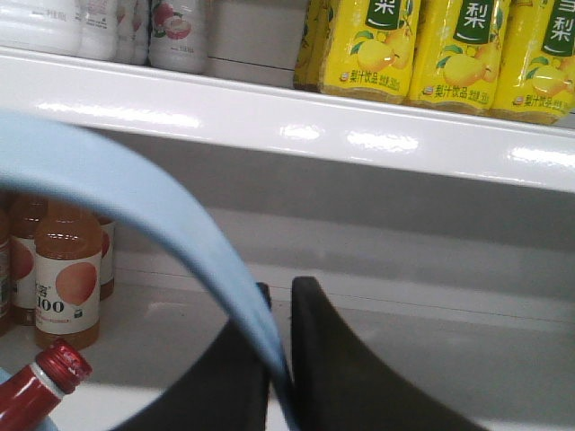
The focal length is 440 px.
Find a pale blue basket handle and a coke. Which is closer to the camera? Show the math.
Pale blue basket handle: pixel (152, 225), depth ≈ 7.4 cm
Coke: pixel (39, 386), depth ≈ 26.3 cm
Comparison: 7.4 < 26.3
Closer: pale blue basket handle
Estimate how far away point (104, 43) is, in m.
0.315
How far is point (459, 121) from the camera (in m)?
0.242
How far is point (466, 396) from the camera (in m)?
0.497
